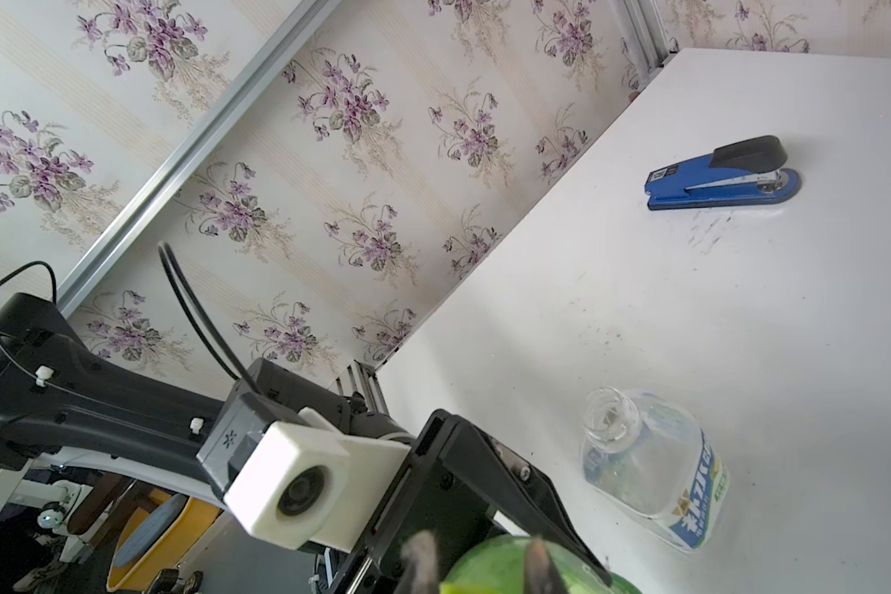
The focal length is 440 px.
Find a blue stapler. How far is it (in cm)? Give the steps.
Pixel: (736, 176)
Edges: (715, 149), (726, 205)
Size in the image = √((726 − 715)² + (205 − 149)²) = 57 px
Physical size ≈ 5.8 cm
Distance from the camera = focal length × physical size ÷ size in the image = 440 × 5.8 ÷ 57 = 44.8 cm
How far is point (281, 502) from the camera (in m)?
0.149
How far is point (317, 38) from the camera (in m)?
0.587
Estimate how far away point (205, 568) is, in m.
0.745
